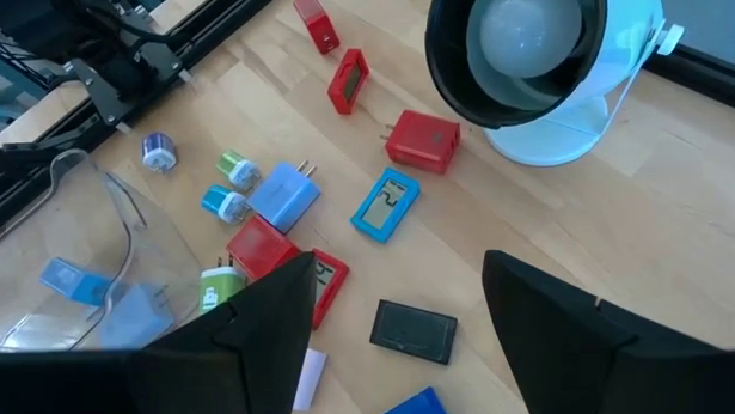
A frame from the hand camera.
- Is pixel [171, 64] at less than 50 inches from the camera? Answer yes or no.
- yes
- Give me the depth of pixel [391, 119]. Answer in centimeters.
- Around 40.5 centimeters.
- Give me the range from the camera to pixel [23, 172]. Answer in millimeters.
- The camera is 508 millimeters from pixel [23, 172].
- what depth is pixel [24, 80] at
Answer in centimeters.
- Maybe 147.7 centimeters.
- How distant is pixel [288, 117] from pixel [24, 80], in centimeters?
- ~164.9 centimeters
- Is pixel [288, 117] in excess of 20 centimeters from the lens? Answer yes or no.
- yes
